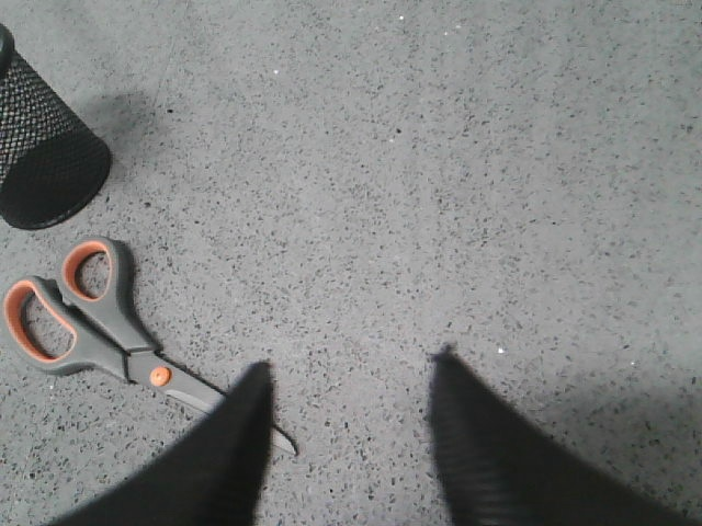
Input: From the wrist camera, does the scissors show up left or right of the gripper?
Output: left
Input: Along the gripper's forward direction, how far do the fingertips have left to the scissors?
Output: approximately 15.9cm
